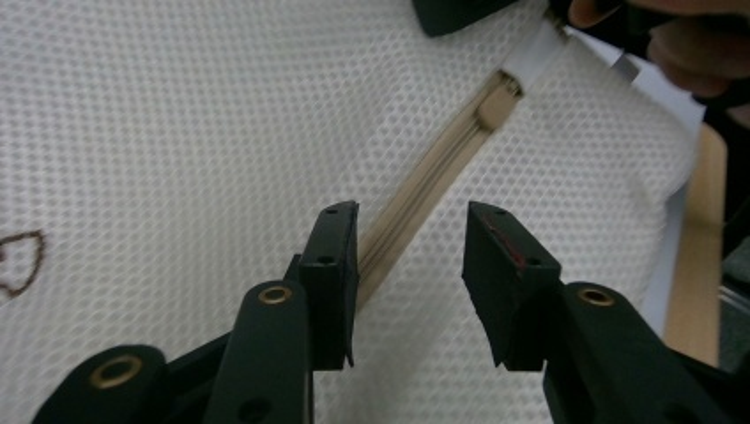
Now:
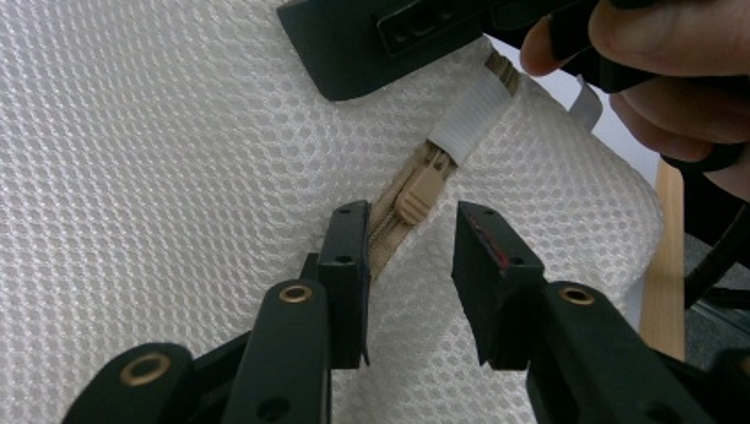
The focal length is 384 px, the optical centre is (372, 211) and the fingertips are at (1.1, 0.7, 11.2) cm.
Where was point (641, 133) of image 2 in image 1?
[672, 73]
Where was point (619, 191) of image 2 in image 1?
[658, 123]
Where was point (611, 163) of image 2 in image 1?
[651, 99]
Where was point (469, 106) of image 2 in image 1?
[532, 46]
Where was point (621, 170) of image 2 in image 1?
[660, 105]
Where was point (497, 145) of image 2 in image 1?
[556, 83]
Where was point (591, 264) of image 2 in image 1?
[635, 172]
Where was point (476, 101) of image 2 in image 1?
[538, 43]
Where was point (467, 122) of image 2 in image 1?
[531, 59]
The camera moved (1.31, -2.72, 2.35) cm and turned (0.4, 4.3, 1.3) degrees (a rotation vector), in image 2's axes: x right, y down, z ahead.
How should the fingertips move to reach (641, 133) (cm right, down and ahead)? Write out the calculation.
Match in image 1: (672, 73)
Lens distortion: small
Without the rotation = (672, 73) rotated by (-0.4, -4.3, -1.3) degrees = (625, 77)
Parallax in y = 77 − 133 = -56 px
Pixels from centre = 77 − 211 = -134 px
Depth = (focal length × move down − pixels from centre × move ahead) / parallax = (384 × (-2.72) − (-134) × 2.35) / (-56) = (-1044.48 − (-314.9)) / (-56) = -729.58 / (-56) = 13.0 cm
Right of the camera = (x − centre x) × depth / focal length = (641 − 372) × 13.0 / 384 = 9.1 cm
Down from the camera = (y − centre y) × depth / focal length = (133 − 211) × 13.0 / 384 = -2.6 cm
Offset = (right, down, depth) − fingertips = (9.1, -2.6, 13.0) − (1.1, 0.7, 11.2) = (8.0, -3.3, 1.8) cm
If I closed now, would that point be between the fingertips? no
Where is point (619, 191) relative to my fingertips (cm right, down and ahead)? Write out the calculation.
Match in image 1: (658, 123)
Lens distortion: small
Without the rotation = (658, 123) rotated by (-0.4, -4.3, -1.3) degrees = (613, 124)
Parallax in y = 124 − 191 = -67 px
Pixels from centre = 124 − 211 = -87 px
Depth = (focal length × move down − pixels from centre × move ahead) / parallax = (384 × (-2.72) − (-87) × 2.35) / (-67) = (-1044.48 − (-204.45)) / (-67) = -840.03 / (-67) = 12.5 cm
Right of the camera = (x − centre x) × depth / focal length = (619 − 372) × 12.5 / 384 = 8.0 cm
Down from the camera = (y − centre y) × depth / focal length = (191 − 211) × 12.5 / 384 = -0.7 cm
Offset = (right, down, depth) − fingertips = (8.0, -0.7, 12.5) − (1.1, 0.7, 11.2) = (6.9, -1.4, 1.3) cm
If I closed now, would that point be between the fingertips? no
